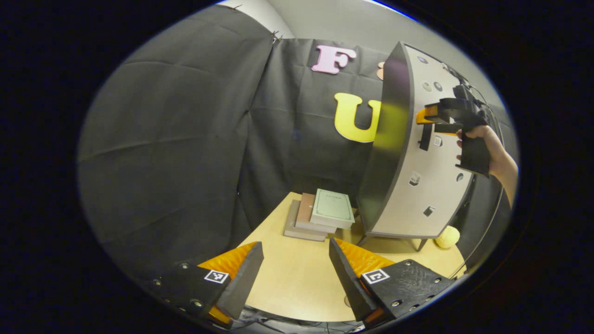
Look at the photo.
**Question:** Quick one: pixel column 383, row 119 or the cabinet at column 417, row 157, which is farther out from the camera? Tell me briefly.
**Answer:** Farther: pixel column 383, row 119

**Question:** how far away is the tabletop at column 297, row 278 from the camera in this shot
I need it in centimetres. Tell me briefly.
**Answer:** 32.4 cm, roughly.

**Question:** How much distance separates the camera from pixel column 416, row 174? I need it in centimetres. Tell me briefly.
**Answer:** Roughly 33.8 cm.

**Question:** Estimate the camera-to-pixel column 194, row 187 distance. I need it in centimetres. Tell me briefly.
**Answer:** Approximately 60.1 cm.

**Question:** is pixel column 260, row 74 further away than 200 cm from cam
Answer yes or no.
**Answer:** no

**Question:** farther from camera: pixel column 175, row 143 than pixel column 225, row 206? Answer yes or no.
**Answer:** no

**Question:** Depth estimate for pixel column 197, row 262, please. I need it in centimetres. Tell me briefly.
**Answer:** Pixel column 197, row 262 sits about 59.6 cm away.

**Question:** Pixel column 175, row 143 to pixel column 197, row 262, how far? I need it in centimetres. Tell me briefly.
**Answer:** roughly 80.8 cm

